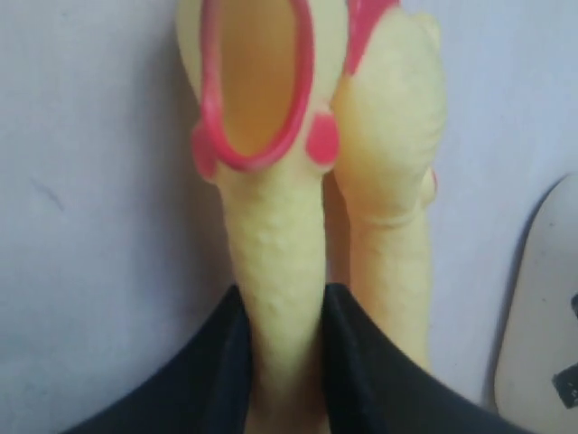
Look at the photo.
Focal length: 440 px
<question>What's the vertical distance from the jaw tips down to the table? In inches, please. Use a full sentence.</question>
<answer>The fingertips are 1.1 inches off the table.</answer>
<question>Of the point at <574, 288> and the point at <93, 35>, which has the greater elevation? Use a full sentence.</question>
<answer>Of the point at <574, 288> and the point at <93, 35>, the point at <574, 288> is higher.</answer>
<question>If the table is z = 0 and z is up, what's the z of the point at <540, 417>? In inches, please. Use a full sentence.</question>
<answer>The point at <540, 417> is 1.0 inches above the table.</answer>
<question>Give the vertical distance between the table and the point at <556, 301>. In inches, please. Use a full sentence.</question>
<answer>Measured up from the table, the point at <556, 301> is at 0.9 inches.</answer>
